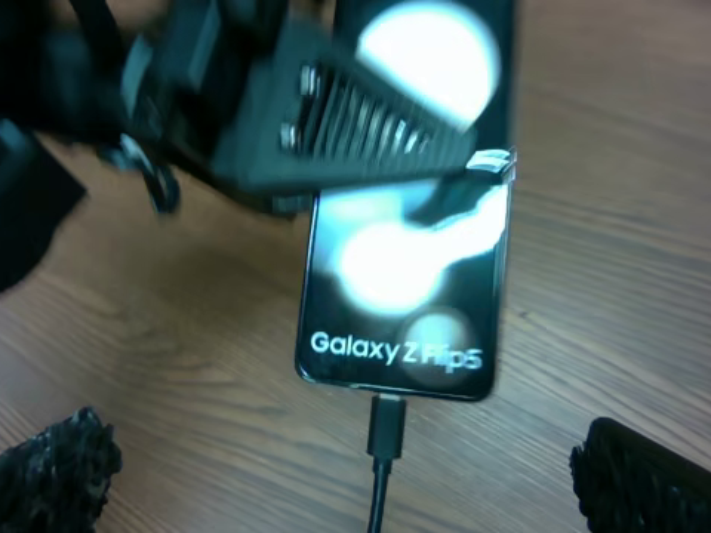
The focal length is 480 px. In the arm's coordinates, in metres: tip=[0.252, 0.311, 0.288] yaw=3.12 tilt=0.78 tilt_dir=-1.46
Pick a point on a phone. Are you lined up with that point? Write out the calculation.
Phone: pixel (405, 274)
Where the gripper would land if lowered straight down: (382, 439)
Error right in the image ≈ 0.010 m
Error up in the image ≈ 0.055 m
Image right, in the arm's axes = (cos(yaw), sin(yaw)) = (cos(3.12), sin(3.12)) = (-1.000, 0.022)
Image up, in the arm's axes = (-sin(yaw), cos(yaw)) = (-0.022, -1.000)
Move = error right × image right + error up × image up = 0.010 × (-1.000, 0.022) + 0.055 × (-0.022, -1.000) = (-0.011, -0.055) m
Goal = tip + move = (0.252, 0.311) + (-0.011, -0.055) = (0.241, 0.256) m
Distance to move = √((-0.011)² + (-0.055)²) = 0.056 m
Lined up (within 0.02 m)? 0.056 ≥ 0.02, so no
